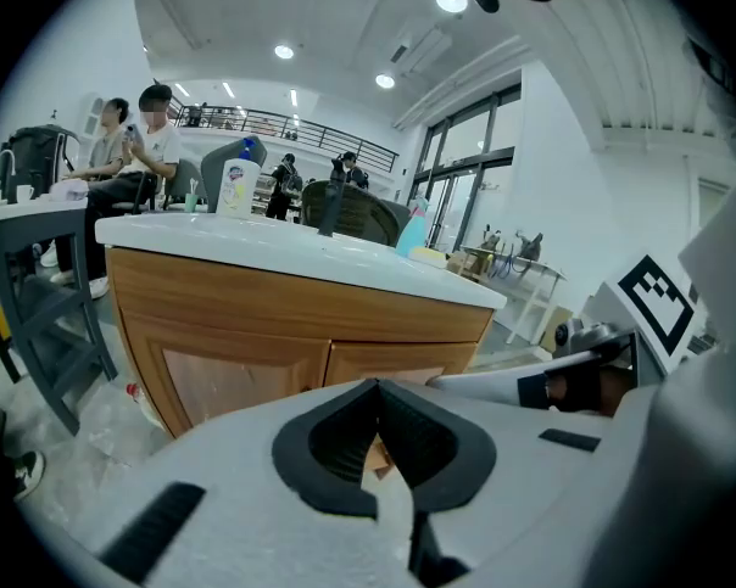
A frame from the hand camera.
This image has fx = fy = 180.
I'd like to know the distance between the brown wood cabinet at <290, 303> and the surface at <208, 253>.
Options: 19 centimeters | 5 centimeters | 37 centimeters | 10 centimeters
10 centimeters

Let me know whether the brown wood cabinet at <290, 303> is farther from the camera than 28 centimeters.
Options: No | Yes
No

how far between the surface at <394, 162> and the surface at <479, 199>
Options: 624 centimeters | 383 centimeters
383 centimeters

Find the depth of the surface at <394, 162>.
Options: 231 centimeters | 532 centimeters | 152 centimeters | 350 centimeters
532 centimeters

Length of the straight line joining the surface at <288, 145> and the surface at <481, 152>?
Options: 520 centimeters | 1627 centimeters | 920 centimeters | 294 centimeters
520 centimeters

Which of the surface at <288, 145> or the surface at <481, 152> is the shorter distance from the camera?
Options: the surface at <481, 152> | the surface at <288, 145>
the surface at <481, 152>

